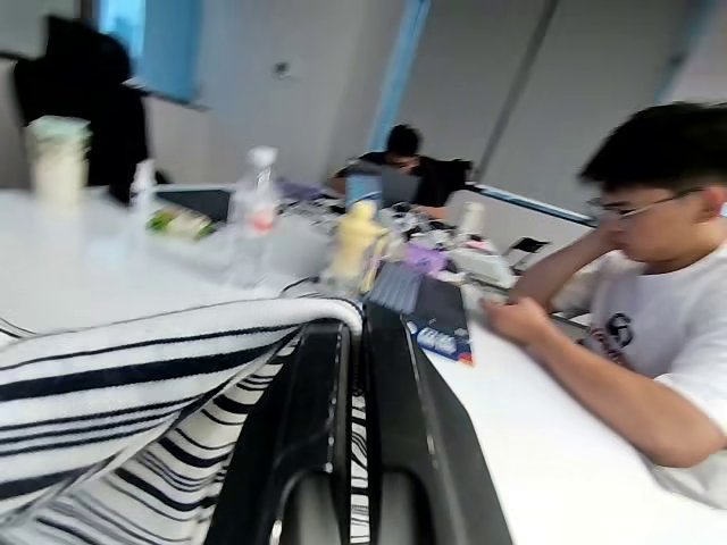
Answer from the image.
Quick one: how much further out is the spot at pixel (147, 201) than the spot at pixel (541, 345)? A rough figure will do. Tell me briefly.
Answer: My estimate is 5 inches.
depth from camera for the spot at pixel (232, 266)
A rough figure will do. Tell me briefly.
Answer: About 24 inches.
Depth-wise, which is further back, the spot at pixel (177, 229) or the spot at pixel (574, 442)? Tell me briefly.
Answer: My answer is the spot at pixel (177, 229).
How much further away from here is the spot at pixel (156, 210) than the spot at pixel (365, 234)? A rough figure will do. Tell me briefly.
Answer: That's about 9 inches.
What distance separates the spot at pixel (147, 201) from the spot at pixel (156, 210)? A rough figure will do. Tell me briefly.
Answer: Best guess: 2 inches.
